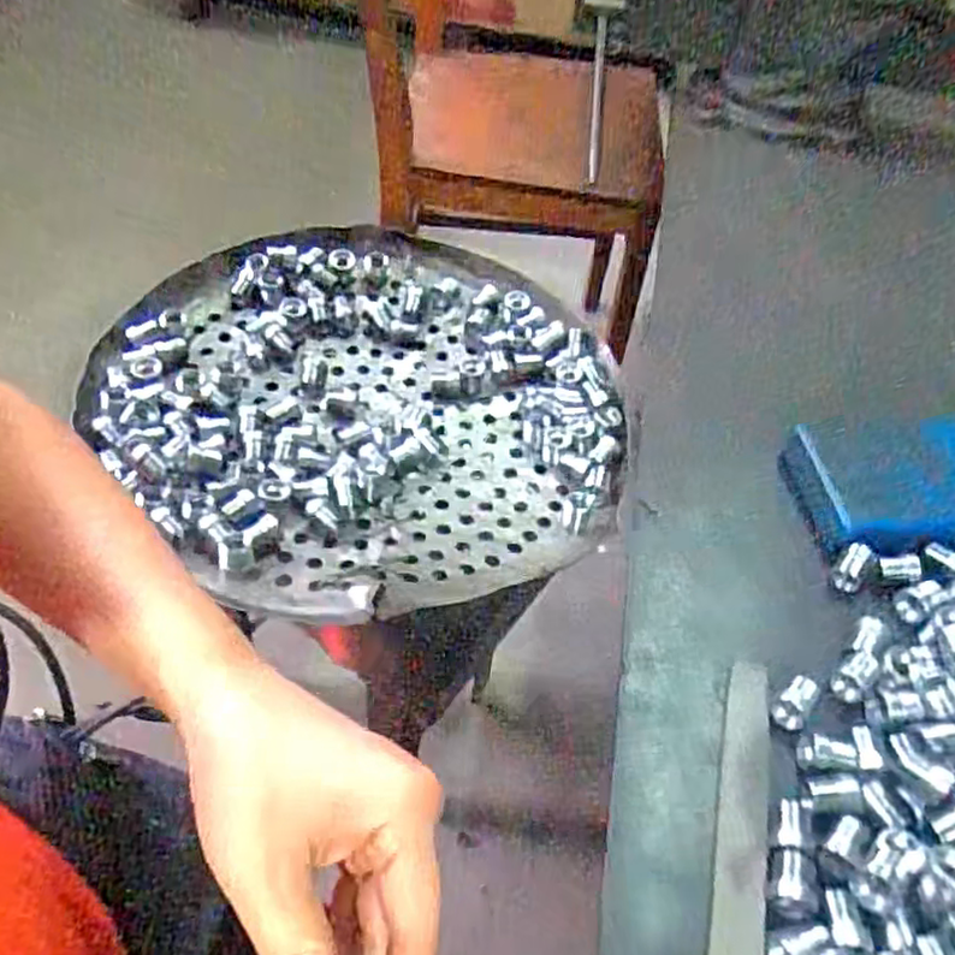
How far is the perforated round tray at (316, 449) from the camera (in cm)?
59.4
